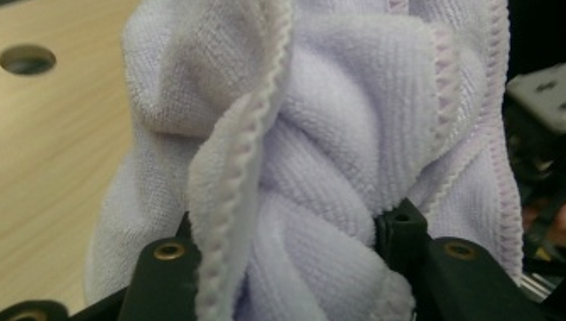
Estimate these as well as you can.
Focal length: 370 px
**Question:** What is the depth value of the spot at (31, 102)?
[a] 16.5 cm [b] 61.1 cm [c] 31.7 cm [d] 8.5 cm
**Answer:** c

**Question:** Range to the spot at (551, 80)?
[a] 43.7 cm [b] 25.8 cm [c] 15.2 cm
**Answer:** b

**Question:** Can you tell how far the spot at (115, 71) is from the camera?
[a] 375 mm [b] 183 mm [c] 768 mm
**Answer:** a

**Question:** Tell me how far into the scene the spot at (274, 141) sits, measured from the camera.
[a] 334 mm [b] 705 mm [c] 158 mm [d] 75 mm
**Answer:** d

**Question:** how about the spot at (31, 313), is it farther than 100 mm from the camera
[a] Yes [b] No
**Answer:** b

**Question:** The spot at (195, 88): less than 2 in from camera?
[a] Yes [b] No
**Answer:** b

